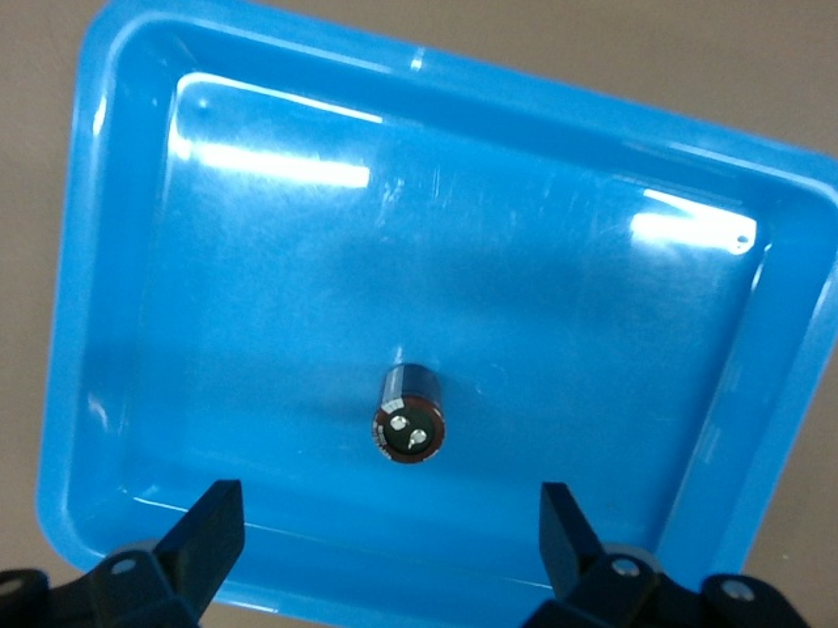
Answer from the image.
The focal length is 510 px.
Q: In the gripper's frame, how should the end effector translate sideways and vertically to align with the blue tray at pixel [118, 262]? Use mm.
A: 125 to the left, 82 up
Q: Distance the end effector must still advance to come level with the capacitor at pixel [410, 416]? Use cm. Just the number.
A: 4.4
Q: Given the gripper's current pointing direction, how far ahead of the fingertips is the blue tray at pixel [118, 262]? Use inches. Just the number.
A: 2.6
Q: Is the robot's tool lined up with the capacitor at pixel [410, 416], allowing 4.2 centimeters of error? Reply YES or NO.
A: YES
